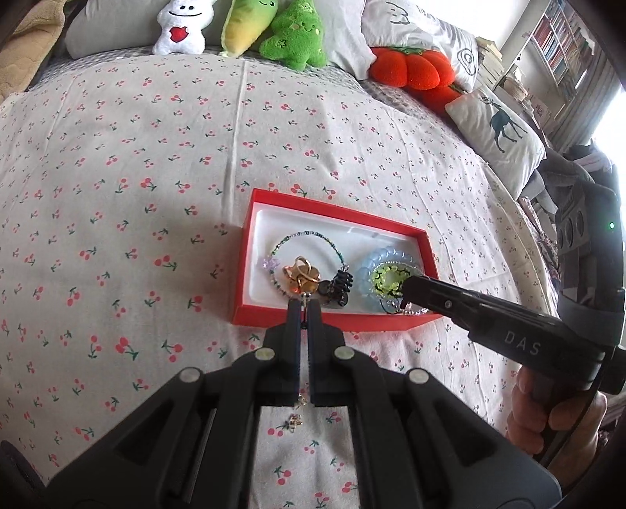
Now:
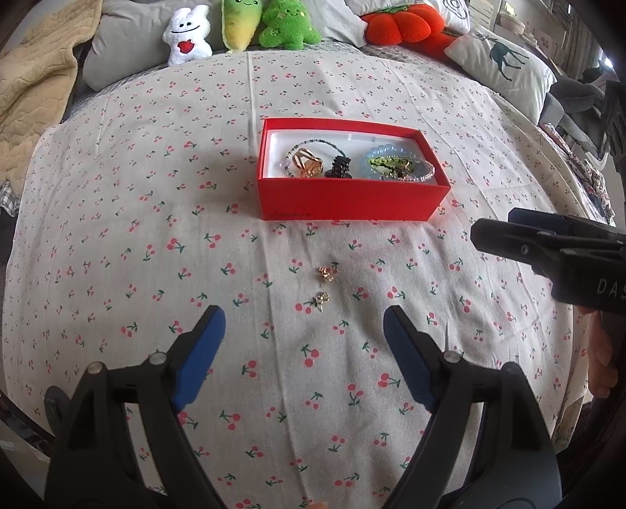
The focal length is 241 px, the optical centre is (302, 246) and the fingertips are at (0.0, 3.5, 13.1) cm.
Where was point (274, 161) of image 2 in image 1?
[258, 257]
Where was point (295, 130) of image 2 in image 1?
[288, 210]
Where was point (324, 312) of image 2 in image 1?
[296, 434]
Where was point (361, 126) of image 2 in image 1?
[365, 218]
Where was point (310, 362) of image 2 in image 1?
[283, 481]
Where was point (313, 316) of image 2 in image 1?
[285, 438]
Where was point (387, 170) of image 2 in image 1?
[389, 295]
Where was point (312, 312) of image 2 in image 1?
[283, 434]
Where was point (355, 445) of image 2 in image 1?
out of view
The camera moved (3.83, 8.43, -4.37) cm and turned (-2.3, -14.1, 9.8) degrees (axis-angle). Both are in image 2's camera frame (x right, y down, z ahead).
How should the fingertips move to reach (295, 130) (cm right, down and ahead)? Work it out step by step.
In image 1: (288, 210)
Lens distortion: too large to triangulate
Depth by eye ≈ 23.5 cm
Right of the camera ≈ -0.8 cm
Down from the camera ≈ -12.3 cm
From the fingertips = (right, down, depth) - fingertips = (-0.8, -12.3, 23.5) - (0.0, 3.5, 13.1) = (-0.8, -15.8, 10.4) cm
Would closing now pinch that exact spot? no
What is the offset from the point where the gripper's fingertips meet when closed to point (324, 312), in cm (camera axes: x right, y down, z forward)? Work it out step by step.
In image 1: (296, 434)
Lens distortion: too large to triangulate
Depth by eye ≈ 18.8 cm
Right of the camera ≈ 1.8 cm
Down from the camera ≈ 5.3 cm
From the fingertips = (right, down, depth) - fingertips = (1.8, 5.3, 18.8) - (0.0, 3.5, 13.1) = (1.8, 1.8, 5.7) cm
Would closing now pinch that exact spot? no
